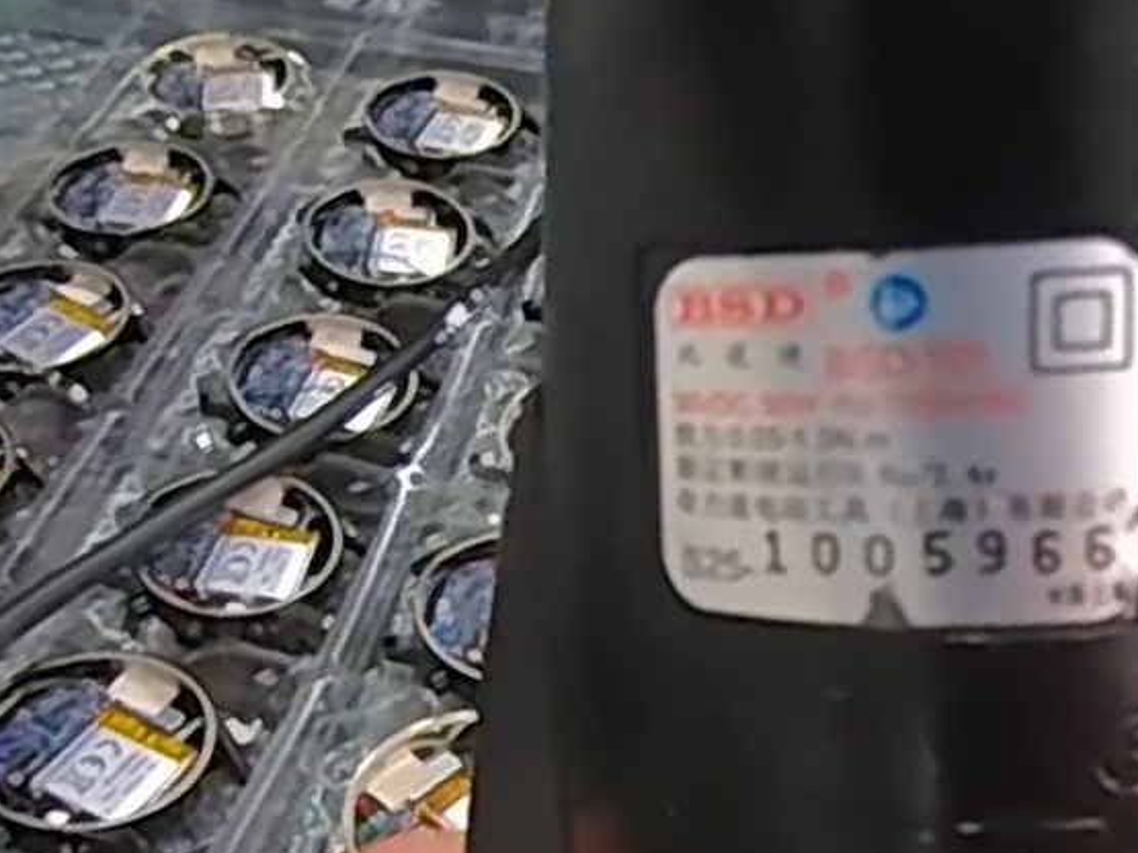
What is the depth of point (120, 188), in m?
0.42
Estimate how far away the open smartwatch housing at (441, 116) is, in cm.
44.5
